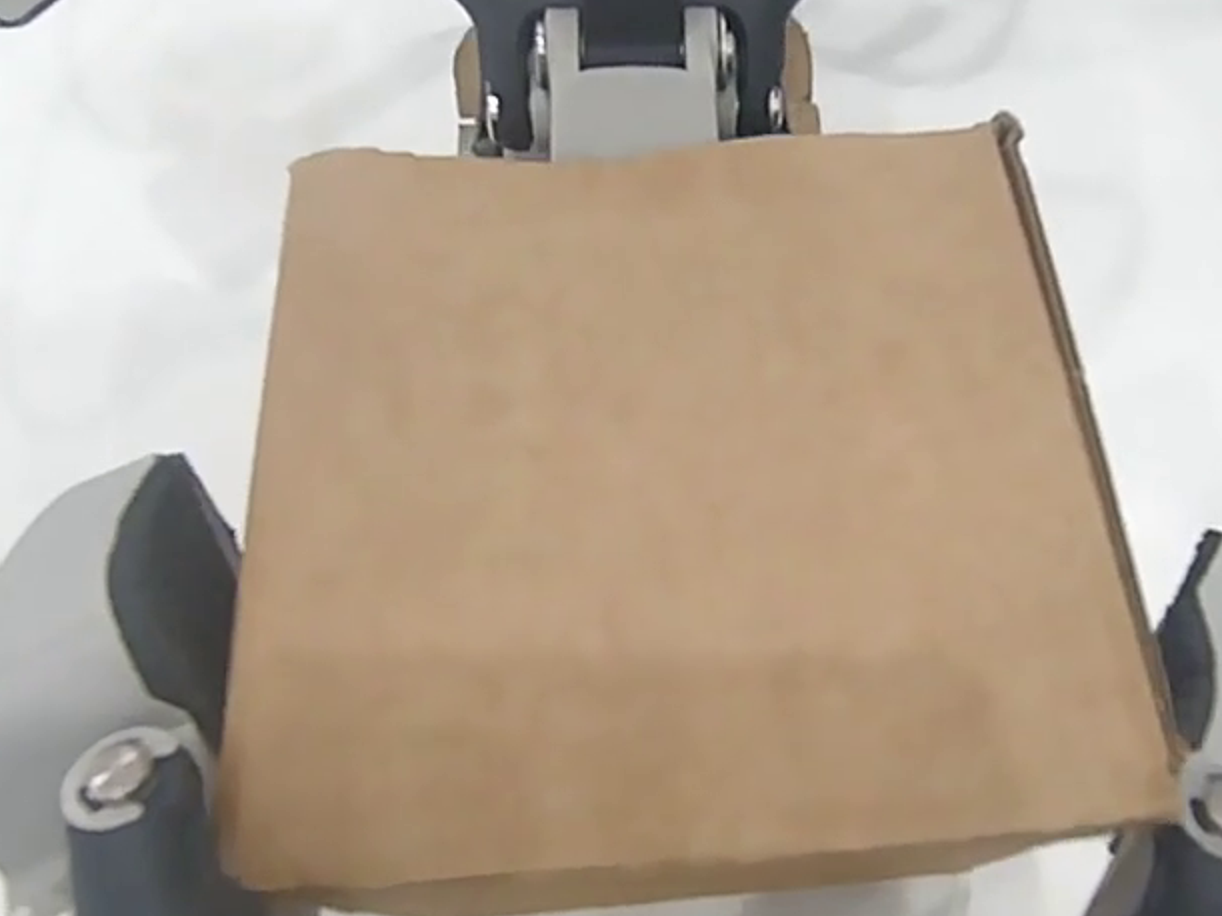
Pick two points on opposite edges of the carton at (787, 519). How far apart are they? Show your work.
True size ≈ 8.1 cm
Edge pixels: (244, 542), (1115, 506)
Apparent size = √((1115 − 244)² + (542 − 506)²) = 872 px
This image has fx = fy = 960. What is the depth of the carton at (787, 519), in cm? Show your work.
Depth = focal length × true size / apparent size = 960 × 8.1 / 872 = 8.9 cm
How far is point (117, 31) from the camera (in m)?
0.24
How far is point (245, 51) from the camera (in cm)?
23.7
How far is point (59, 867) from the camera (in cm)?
8.1
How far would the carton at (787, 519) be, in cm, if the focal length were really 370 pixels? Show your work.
Depth = focal length × true size / apparent size = 370 × 8.1 / 872 = 3.4 cm
